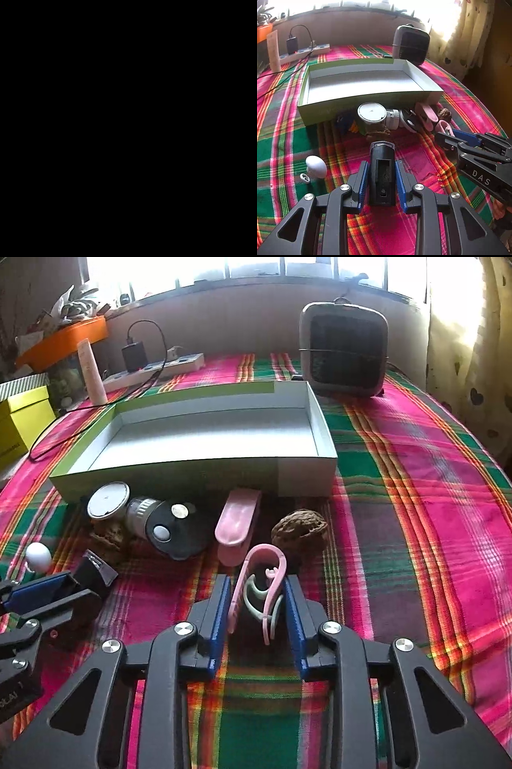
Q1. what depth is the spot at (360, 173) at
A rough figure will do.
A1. 0.09 metres

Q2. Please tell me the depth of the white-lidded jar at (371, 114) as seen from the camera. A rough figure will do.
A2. 0.14 metres

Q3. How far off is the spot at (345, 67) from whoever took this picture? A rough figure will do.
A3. 0.24 metres

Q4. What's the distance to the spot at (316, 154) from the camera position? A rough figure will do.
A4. 0.12 metres

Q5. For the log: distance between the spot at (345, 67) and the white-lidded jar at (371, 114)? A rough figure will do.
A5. 0.17 metres

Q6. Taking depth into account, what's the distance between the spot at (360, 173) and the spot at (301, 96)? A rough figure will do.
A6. 0.13 metres

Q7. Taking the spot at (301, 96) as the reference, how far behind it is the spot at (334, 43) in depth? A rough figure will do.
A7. 0.34 metres

